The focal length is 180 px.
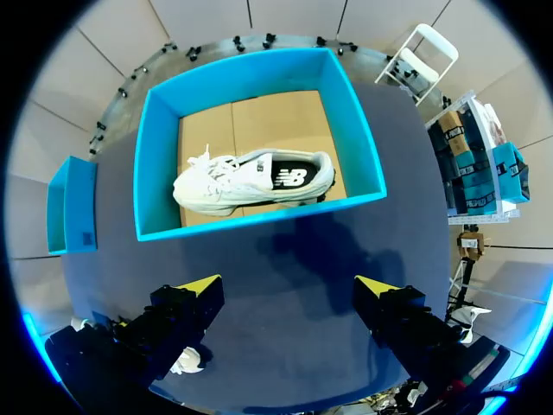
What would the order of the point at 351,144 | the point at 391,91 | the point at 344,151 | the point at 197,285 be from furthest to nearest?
the point at 391,91, the point at 344,151, the point at 351,144, the point at 197,285

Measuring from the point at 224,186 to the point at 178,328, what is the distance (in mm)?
227

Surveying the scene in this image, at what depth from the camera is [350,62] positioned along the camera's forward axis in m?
1.248

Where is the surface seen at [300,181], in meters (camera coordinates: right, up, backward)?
(0.020, 0.055, -0.311)

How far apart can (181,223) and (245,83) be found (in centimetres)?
33.1

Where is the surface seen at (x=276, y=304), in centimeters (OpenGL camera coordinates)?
(-2.4, -19.0, -34.3)

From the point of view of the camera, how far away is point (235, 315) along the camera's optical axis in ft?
1.111

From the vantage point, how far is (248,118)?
360mm

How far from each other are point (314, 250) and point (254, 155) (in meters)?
0.212

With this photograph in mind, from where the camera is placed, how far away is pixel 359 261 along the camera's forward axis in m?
0.352

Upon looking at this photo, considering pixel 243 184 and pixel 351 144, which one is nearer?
pixel 243 184

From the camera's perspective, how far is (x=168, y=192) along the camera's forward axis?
0.308 metres

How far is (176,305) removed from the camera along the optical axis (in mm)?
61

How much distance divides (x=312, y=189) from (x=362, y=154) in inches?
3.88

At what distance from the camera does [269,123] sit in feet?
1.183

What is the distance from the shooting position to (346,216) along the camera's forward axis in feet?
1.172

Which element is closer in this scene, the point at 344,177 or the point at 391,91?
the point at 344,177

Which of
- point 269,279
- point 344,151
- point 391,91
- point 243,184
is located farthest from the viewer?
point 391,91

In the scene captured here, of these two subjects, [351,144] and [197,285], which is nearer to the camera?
[197,285]

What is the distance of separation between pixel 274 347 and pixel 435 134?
153.4 cm

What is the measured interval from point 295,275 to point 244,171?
220 mm

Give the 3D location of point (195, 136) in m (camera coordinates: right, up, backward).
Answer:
(-0.214, 0.176, -0.354)

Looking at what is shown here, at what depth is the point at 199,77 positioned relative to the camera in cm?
24.8
